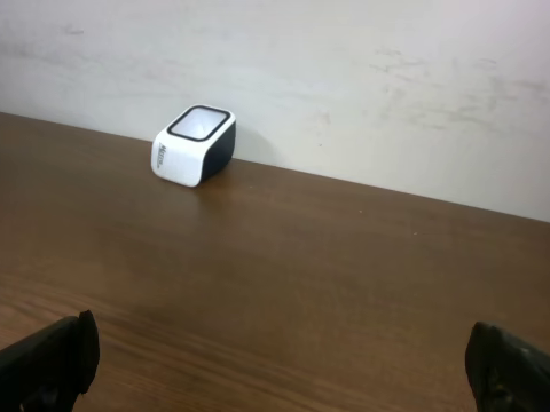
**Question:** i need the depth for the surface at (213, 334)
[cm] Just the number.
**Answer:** 31.7

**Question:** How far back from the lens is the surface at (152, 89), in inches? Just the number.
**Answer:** 25.6

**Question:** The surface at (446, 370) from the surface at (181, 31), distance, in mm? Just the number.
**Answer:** 587

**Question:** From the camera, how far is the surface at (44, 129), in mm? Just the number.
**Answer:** 688

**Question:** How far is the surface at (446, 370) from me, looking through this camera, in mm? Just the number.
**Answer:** 309

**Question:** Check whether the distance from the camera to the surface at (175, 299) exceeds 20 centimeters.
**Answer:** yes

